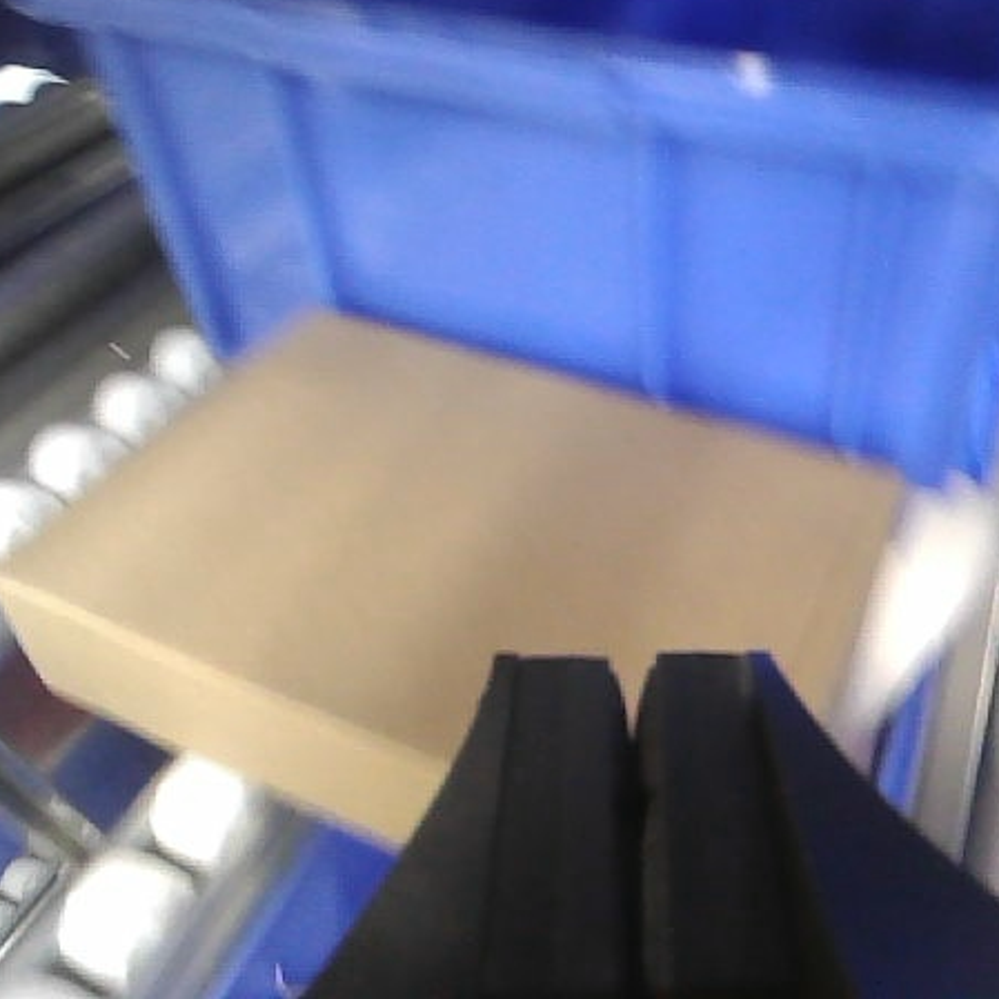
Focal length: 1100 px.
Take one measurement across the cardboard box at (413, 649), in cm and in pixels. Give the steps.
Real size ≈ 15.7 cm
Endpoints: (363, 827), (497, 359)
Size in the image = √((497 - 363)² + (827 - 359)²) = 487 px
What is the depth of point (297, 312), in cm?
43.7
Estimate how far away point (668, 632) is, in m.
0.29
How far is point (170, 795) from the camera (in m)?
0.32
